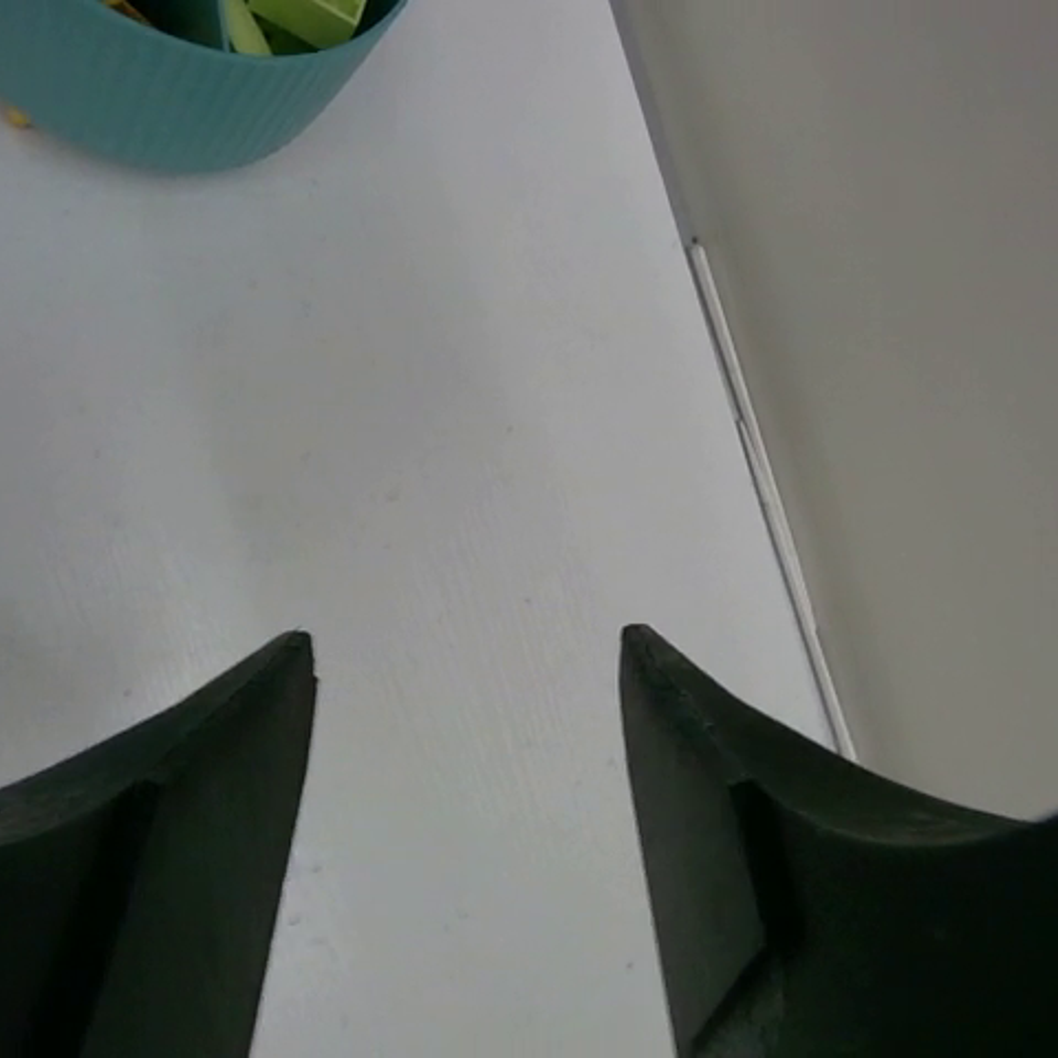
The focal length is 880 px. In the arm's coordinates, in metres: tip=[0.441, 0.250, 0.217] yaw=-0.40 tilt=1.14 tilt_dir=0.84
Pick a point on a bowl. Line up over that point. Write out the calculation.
Bowl: at (144, 98)
Where the gripper would land: (176, 665)
Error right in the picture ≈ -0.036 m
Error up in the picture ≈ 0.157 m
Picture right, in the arm's axes = (cos(yaw), sin(yaw)) = (cos(-0.40), sin(-0.40)) = (0.921, -0.389)
Picture up, in the arm's axes = (-sin(yaw), cos(yaw)) = (0.389, 0.921)
Move = error right × picture right + error up × picture up = -0.036 × (0.921, -0.389) + 0.157 × (0.389, 0.921) = (0.028, 0.159) m
New position = tip + move = (0.441, 0.250) + (0.028, 0.159) = (0.469, 0.409) m
Distance to move = √(0.028² + 0.159²) = 0.161 m
Lined up already (within 0.02 m)? 0.161 ≥ 0.02, so no
